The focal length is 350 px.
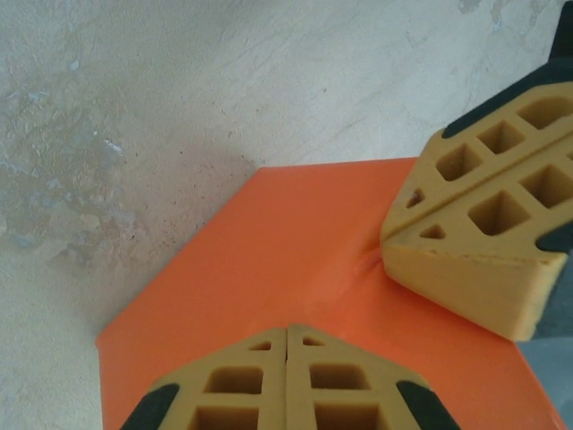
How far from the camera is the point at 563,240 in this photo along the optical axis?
0.069m

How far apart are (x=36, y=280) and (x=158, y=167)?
0.303 feet

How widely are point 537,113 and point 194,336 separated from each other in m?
0.131

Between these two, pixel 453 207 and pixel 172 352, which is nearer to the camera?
pixel 453 207

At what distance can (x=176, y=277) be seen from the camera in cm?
19.0

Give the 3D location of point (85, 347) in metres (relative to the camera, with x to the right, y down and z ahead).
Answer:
(-0.119, 0.081, 0.209)

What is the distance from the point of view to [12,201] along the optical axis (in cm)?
18.3

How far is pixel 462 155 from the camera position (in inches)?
3.84

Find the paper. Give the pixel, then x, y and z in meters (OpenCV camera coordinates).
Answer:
[269,260], at (-0.005, 0.019, 0.137)

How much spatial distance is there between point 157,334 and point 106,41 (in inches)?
6.37

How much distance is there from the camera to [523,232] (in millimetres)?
74

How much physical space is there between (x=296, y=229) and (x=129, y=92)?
13.7 cm

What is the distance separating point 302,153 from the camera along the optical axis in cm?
26.6

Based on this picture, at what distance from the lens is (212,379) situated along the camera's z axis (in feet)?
0.223

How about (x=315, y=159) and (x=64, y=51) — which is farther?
(x=315, y=159)

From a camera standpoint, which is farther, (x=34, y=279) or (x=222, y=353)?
(x=34, y=279)

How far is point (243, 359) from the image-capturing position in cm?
7.3

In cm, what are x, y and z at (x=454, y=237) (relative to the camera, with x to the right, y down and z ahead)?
(4.1, 0.6, 8.3)
